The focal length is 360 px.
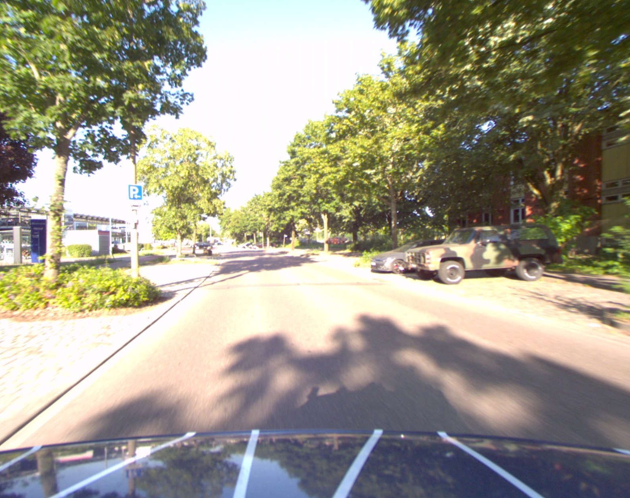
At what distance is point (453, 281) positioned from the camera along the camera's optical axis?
13117 millimetres

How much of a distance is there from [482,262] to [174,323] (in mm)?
10266

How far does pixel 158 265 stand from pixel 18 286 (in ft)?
53.3

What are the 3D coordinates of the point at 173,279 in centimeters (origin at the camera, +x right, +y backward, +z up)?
(-650, -1554, -135)

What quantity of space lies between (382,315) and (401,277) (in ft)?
27.2

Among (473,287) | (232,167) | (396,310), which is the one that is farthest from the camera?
(232,167)

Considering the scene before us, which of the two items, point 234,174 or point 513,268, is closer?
point 513,268

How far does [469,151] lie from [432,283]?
1172 cm

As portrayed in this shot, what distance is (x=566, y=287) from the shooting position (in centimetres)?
1300

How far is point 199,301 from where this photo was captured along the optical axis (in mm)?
10093

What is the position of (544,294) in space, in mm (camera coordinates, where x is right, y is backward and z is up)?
(6399, -11719, -1316)

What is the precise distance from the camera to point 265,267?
70.7ft

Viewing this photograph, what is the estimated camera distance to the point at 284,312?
870cm

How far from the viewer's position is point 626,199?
28.6 m

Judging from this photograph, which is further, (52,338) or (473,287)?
(473,287)

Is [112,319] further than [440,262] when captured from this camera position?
No

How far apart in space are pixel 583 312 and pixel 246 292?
28.3ft

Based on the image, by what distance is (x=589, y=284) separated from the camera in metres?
13.3

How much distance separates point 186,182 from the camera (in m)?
24.2

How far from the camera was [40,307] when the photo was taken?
6.83 metres

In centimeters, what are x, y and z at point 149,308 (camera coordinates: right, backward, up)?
(-426, -865, -151)

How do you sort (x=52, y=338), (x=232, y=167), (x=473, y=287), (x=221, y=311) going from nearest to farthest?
1. (x=52, y=338)
2. (x=221, y=311)
3. (x=473, y=287)
4. (x=232, y=167)

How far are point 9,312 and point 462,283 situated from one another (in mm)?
12880
